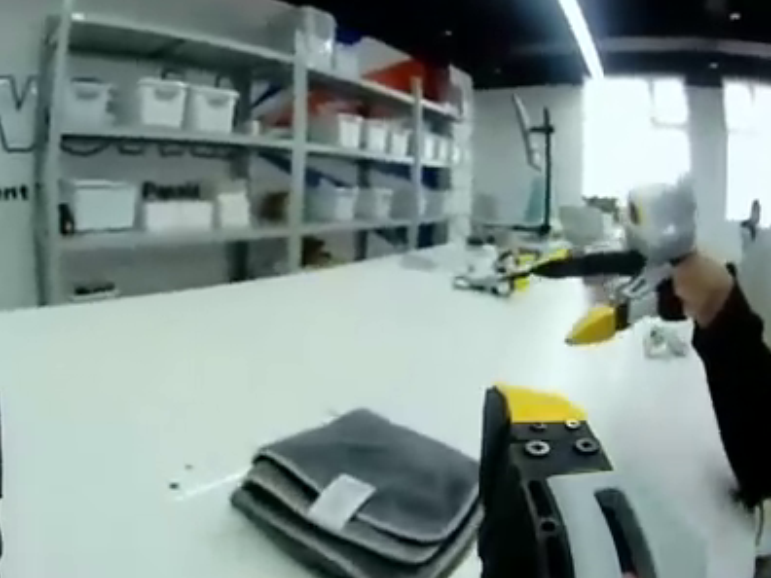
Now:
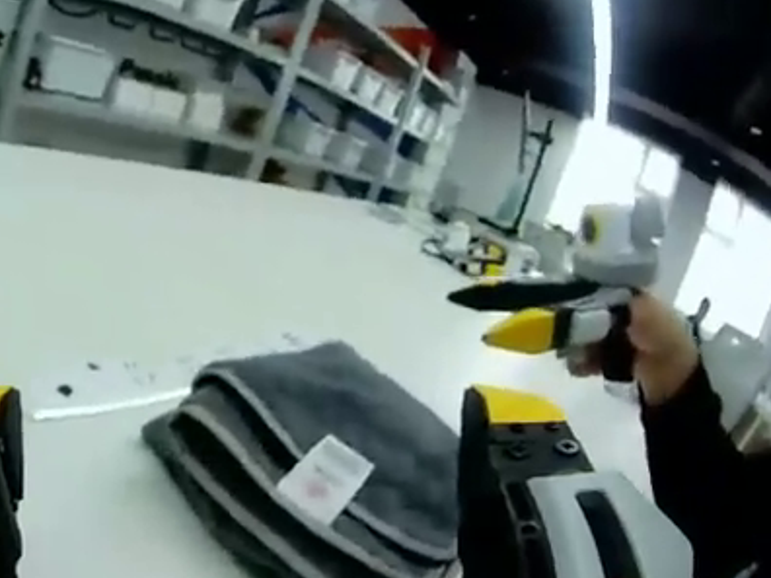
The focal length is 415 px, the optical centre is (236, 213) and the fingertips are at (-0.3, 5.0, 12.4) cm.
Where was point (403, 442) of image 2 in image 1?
[401, 466]
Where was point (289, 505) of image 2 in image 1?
[317, 521]
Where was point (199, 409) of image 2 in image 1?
[257, 477]
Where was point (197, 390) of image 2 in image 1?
[255, 465]
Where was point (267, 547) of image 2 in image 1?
[313, 550]
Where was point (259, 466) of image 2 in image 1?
[297, 502]
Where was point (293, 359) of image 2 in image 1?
[320, 430]
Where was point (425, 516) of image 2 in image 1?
[418, 513]
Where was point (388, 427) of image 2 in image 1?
[389, 458]
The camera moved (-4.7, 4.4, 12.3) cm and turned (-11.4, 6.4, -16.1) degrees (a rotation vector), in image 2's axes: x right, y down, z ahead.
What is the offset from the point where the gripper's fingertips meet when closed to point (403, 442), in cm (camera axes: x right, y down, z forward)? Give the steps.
Match in image 1: (401, 466)
Lens distortion: large, but it mostly cancels out here
Corrected for the turn = (401, 466) rotated by (11.4, -6.4, 16.1) degrees = (281, 384)
Shift in x = 281 - 403 = -122 px
Pixels from centre = 281 - 236 = 45 px
Depth = (focal length * move right - pixels from centre * move ahead) / shift = (415 * (-4.7) - 45 * 12.3) / (-122) = (-1950.5 - 553.5) / (-122) = -2504 / (-122) = 20.5 cm
Right of the camera ≈ 10.0 cm
Down from the camera ≈ 13.7 cm
Offset = (right, down, depth) - fingertips = (10.0, 13.7, 20.5) - (-0.3, 5.0, 12.4) = (10.3, 8.7, 8.1) cm
If I closed now, would that point be between the fingertips? no
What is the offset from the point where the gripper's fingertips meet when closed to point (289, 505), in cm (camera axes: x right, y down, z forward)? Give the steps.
Match in image 1: (317, 521)
Lens distortion: too large to triangulate
Depth ≈ 13.8 cm
Right of the camera ≈ 2.2 cm
Down from the camera ≈ 12.0 cm
Offset = (right, down, depth) - fingertips = (2.2, 12.0, 13.8) - (-0.3, 5.0, 12.4) = (2.5, 7.0, 1.4) cm
If I closed now, would that point be between the fingertips? no
